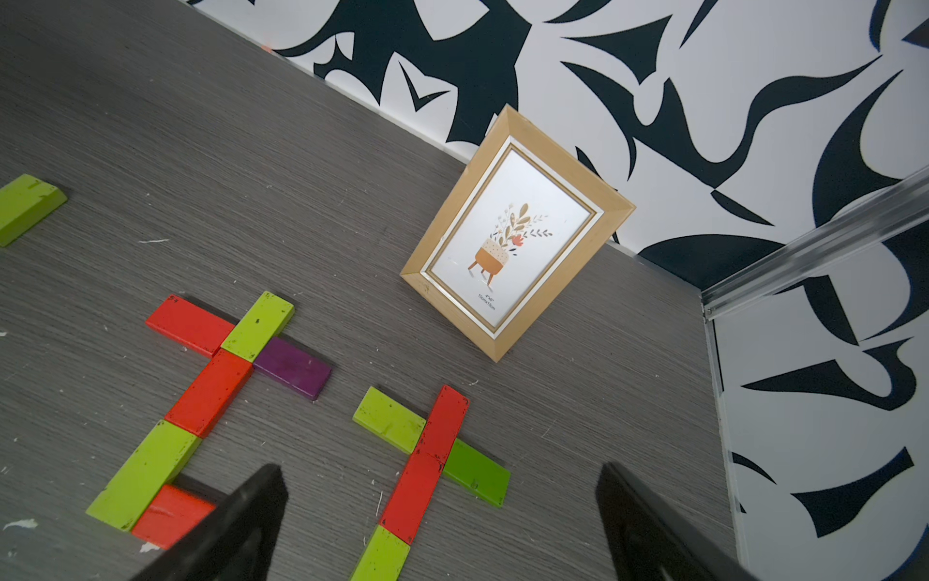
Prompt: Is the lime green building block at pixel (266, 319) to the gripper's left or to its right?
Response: left

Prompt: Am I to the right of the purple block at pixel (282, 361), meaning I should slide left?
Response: Yes

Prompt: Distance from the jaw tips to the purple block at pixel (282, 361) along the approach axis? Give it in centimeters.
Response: 16.5

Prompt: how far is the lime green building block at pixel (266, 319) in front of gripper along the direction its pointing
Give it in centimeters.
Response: 19.0

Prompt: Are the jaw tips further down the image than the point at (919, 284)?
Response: Yes

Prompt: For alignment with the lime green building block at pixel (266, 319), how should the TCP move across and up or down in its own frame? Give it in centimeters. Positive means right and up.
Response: (-16.6, -6.4)

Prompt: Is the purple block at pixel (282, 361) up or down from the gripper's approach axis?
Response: down

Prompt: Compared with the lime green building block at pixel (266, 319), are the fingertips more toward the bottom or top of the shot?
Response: Bottom

